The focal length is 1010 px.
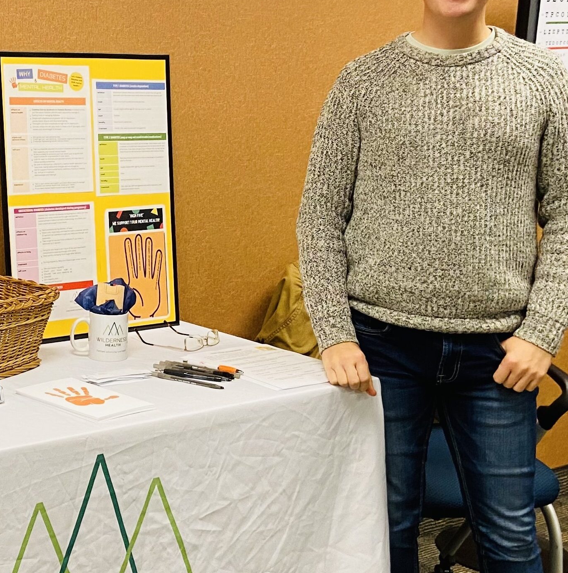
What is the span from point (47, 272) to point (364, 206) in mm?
655

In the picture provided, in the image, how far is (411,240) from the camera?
1.72 metres

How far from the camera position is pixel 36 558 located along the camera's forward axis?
1.40m

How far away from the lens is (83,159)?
2006 millimetres

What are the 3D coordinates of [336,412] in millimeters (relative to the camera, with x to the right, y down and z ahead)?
(89, 216, 1713)

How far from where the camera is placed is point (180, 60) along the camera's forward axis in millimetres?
2193

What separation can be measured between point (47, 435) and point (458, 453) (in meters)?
0.79

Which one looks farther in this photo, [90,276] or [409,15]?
[409,15]

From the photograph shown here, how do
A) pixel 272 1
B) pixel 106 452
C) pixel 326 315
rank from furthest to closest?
pixel 272 1 → pixel 326 315 → pixel 106 452

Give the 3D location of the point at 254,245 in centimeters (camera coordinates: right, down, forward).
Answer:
(-7, -10, 240)

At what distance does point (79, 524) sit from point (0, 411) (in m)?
0.22

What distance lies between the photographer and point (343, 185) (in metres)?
1.80

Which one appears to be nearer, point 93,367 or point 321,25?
point 93,367

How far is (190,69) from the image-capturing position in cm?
221

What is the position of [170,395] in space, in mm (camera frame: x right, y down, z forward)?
(-185, 178, 1633)

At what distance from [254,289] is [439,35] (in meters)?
0.87

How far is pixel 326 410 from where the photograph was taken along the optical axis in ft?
5.58

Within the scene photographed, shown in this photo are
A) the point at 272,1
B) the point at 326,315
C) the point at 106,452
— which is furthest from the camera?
the point at 272,1

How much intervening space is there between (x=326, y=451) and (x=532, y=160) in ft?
1.99

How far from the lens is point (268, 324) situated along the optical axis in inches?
94.1

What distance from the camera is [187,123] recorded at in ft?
7.32

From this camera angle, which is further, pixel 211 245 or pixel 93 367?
pixel 211 245

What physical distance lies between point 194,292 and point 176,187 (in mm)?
248
